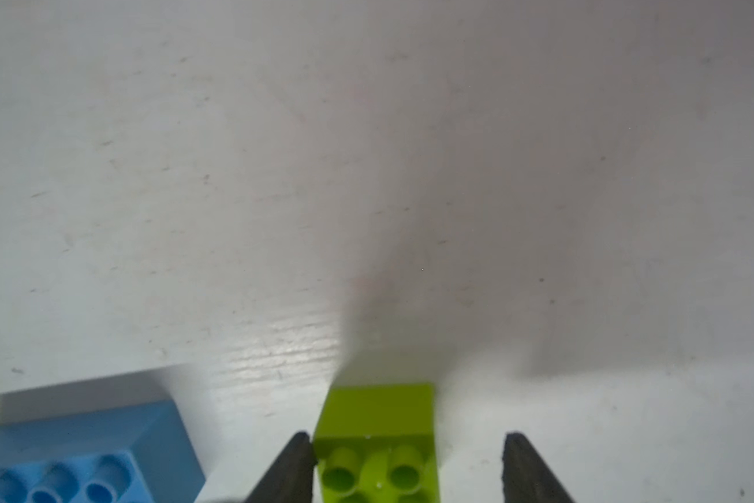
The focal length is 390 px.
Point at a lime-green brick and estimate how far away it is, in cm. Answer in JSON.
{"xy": [374, 429], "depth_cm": 9.1}
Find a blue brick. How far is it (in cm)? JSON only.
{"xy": [74, 485], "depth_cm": 10.4}
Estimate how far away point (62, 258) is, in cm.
10.8
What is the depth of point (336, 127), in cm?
9.8
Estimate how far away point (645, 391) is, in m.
0.116
